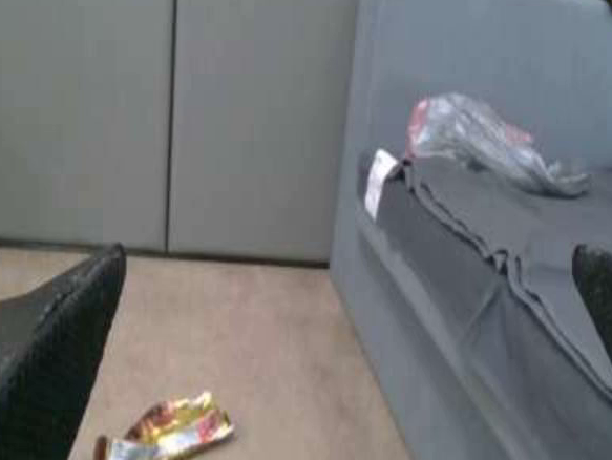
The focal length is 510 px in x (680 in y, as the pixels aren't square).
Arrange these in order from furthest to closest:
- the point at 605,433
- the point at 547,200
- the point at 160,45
the point at 160,45 → the point at 547,200 → the point at 605,433

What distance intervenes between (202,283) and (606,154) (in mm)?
1000

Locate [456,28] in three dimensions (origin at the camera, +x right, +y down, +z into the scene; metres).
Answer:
(0.329, -0.331, 1.136)

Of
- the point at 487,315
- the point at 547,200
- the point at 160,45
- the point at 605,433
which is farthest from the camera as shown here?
the point at 160,45

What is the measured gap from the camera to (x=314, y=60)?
1276 mm

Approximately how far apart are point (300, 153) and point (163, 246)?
1.309 ft

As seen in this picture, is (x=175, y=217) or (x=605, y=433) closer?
(x=605, y=433)

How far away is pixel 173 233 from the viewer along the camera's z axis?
4.384 ft

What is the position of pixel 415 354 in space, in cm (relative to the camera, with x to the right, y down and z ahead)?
(17.1, 14.6, 80.4)

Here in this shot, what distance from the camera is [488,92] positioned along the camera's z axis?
1.17 meters

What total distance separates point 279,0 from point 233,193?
0.38 m

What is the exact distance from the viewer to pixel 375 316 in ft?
3.10

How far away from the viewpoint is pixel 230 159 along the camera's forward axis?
51.52 inches

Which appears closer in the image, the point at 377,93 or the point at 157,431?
the point at 157,431

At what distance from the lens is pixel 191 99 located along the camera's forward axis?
1248mm

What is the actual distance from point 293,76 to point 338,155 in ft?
0.65

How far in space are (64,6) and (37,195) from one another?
0.34 meters

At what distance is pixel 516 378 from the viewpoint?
547 mm

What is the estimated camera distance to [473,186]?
2.785 feet

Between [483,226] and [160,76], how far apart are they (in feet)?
2.72

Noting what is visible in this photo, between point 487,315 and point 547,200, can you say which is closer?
point 487,315

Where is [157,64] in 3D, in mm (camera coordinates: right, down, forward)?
(-345, -289, 1209)

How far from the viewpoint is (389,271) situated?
88.3cm
